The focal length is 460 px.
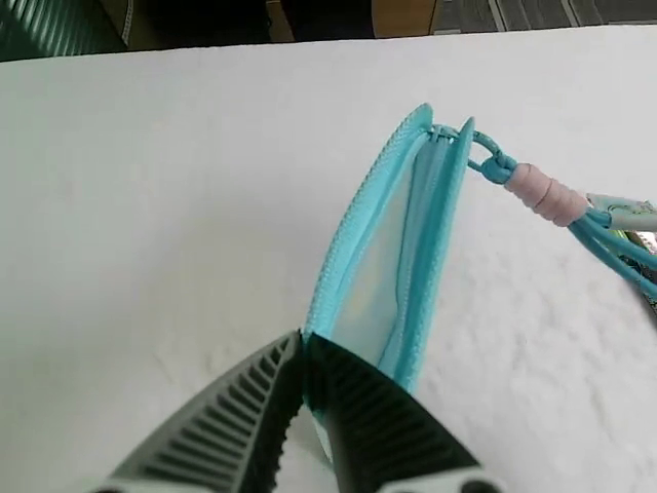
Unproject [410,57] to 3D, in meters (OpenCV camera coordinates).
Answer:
(0.073, -0.171, 0.416)

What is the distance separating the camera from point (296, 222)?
14.37 inches

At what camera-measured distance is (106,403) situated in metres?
0.326

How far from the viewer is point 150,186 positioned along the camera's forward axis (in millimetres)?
385

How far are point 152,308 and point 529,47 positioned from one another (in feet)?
1.263

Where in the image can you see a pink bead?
(544,195)

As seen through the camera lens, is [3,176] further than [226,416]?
Yes

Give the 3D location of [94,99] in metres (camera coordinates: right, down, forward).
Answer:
(-0.212, -0.135, 0.423)

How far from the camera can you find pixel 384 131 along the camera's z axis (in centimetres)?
39.0

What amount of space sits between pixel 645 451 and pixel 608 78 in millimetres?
292

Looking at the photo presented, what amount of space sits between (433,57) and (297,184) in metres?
0.172

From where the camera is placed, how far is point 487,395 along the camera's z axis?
310mm

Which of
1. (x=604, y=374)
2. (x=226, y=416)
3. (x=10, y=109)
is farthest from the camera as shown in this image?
(x=10, y=109)

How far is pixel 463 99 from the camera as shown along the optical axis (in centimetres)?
39.6

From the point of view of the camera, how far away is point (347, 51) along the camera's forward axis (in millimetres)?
423

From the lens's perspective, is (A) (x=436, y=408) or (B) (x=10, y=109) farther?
(B) (x=10, y=109)

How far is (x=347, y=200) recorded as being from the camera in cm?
36.8

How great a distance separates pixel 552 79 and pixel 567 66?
0.020 meters
